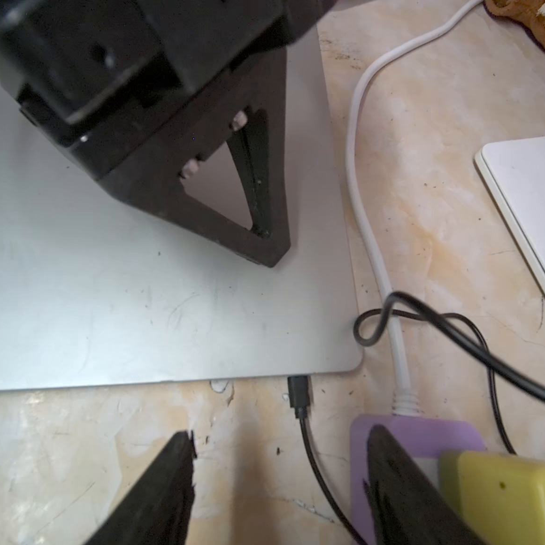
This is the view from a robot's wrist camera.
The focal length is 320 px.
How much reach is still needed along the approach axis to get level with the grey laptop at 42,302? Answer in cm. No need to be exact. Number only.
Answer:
5
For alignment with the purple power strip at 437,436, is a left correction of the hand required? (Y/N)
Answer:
N
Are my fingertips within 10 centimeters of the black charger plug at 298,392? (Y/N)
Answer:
Y
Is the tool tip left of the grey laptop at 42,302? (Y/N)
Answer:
N
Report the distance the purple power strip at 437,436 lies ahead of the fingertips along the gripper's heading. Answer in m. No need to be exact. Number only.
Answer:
0.03
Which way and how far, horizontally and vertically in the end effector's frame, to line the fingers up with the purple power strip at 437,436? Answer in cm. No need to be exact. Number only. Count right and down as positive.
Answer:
7, 3
